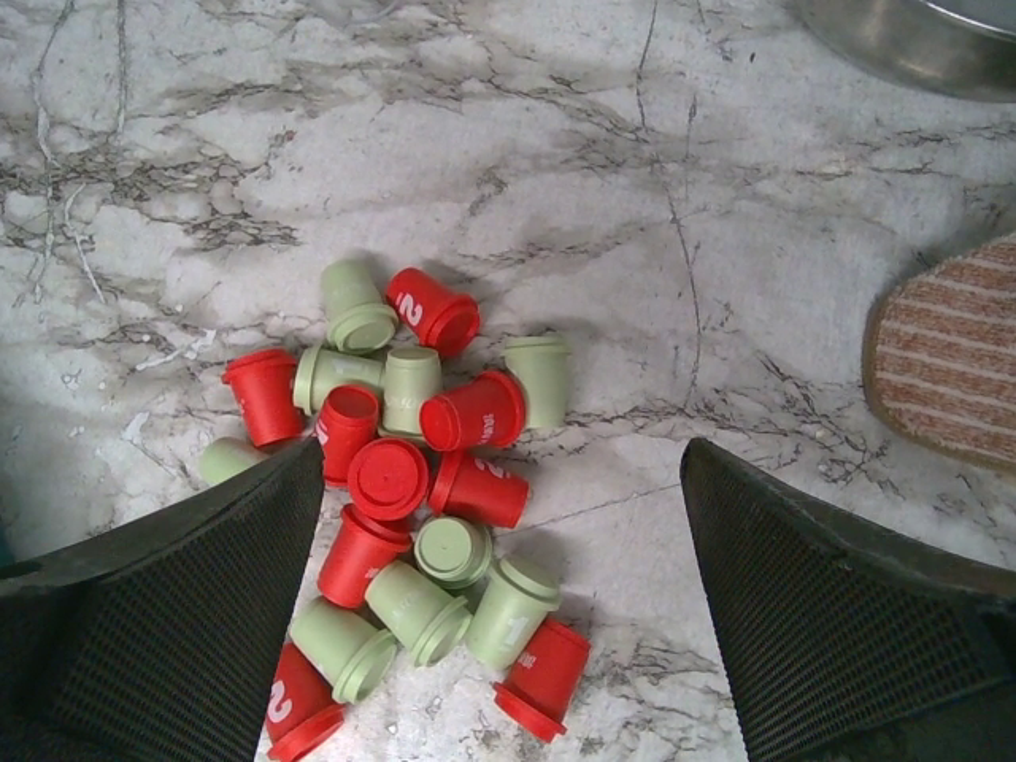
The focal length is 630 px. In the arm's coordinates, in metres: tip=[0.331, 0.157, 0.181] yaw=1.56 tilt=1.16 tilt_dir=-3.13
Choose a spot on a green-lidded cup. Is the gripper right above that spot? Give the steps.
Green-lidded cup: at (346, 650)
Spot straight below the gripper: (519, 510)
Offset right in the picture: about -0.076 m
Offset up in the picture: about -0.060 m
Picture right, in the arm's axes = (cos(yaw), sin(yaw)) = (cos(1.56), sin(1.56)) = (0.011, 1.000)
Picture up, in the arm's axes = (-sin(yaw), cos(yaw)) = (-1.000, 0.011)
Move = offset right * picture right + offset up * picture up = -0.076 * (0.011, 1.000) + (-0.060) * (-1.000, 0.011) = (0.059, -0.077) m
Goal = tip + move = (0.331, 0.157) + (0.059, -0.077) = (0.390, 0.080) m
Distance to move = sqrt(0.059^2 + (-0.077)^2) = 0.097 m
Lined up (within 0.02 m)? 0.097 >= 0.02, so no
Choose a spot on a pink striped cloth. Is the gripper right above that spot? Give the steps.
Pink striped cloth: at (940, 348)
Spot straight below the gripper: (519, 510)
Offset right in the picture: about 0.202 m
Offset up in the picture: about 0.073 m
Picture right, in the arm's axes = (cos(yaw), sin(yaw)) = (cos(1.56), sin(1.56)) = (0.011, 1.000)
Picture up, in the arm's axes = (-sin(yaw), cos(yaw)) = (-1.000, 0.011)
Move = offset right * picture right + offset up * picture up = 0.202 * (0.011, 1.000) + 0.073 * (-1.000, 0.011) = (-0.071, 0.203) m
Goal = tip + move = (0.331, 0.157) + (-0.071, 0.203) = (0.260, 0.360) m
Distance to move = sqrt((-0.071)^2 + 0.203^2) = 0.215 m
Lined up (within 0.02 m)? 0.215 >= 0.02, so no
